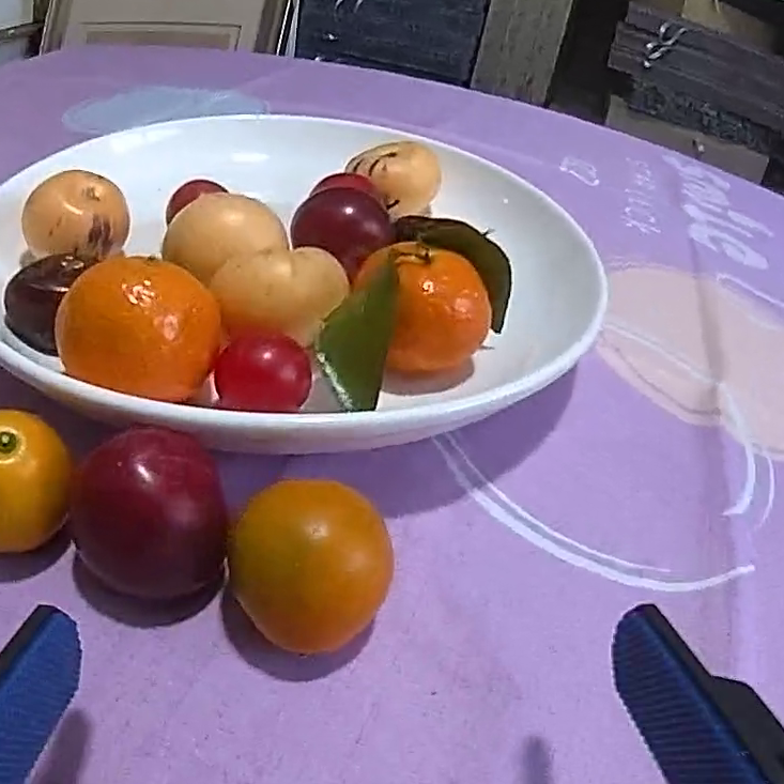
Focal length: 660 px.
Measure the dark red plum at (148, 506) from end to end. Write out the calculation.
Real span ≈ 4.1 cm
Edges: (148, 427), (148, 603)
Span in pixels = 603 − 427 = 176 px
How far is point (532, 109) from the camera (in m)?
0.587
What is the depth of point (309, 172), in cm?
33.1
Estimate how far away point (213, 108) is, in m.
0.468
